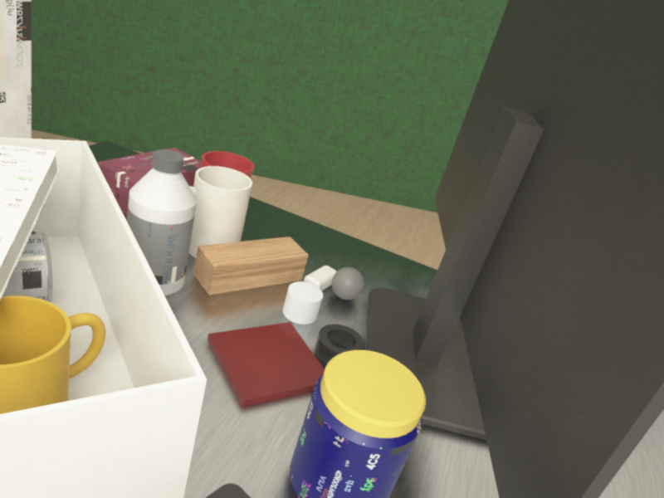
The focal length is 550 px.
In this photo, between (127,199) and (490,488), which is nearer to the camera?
(490,488)

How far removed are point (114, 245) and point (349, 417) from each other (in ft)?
0.89

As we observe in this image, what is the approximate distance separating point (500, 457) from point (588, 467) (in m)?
0.11

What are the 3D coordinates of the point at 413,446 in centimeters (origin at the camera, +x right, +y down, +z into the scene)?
(7.4, 18.0, 50.2)

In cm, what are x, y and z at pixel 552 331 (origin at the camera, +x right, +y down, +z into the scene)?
(14.5, 5.5, 36.5)

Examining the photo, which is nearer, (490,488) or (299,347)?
(490,488)

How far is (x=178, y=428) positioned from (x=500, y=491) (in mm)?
221

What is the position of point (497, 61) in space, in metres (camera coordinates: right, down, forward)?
(0.209, -0.238, 0.700)

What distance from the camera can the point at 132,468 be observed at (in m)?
0.35

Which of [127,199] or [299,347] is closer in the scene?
[299,347]

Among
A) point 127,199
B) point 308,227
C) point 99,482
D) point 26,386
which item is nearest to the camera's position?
point 99,482

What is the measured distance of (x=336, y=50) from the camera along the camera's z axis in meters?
2.66

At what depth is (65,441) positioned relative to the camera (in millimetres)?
310

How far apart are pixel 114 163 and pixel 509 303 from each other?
1.627ft

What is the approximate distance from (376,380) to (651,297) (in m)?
0.19

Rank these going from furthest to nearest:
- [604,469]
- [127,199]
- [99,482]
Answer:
[127,199] > [99,482] > [604,469]

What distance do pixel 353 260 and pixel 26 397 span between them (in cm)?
48.0

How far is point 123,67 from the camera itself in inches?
103.02

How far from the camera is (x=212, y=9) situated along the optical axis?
99.44 inches

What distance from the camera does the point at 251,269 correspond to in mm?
637

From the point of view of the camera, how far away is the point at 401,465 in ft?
1.31

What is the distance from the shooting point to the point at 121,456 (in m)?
0.34

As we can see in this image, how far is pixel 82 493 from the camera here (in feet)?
1.11
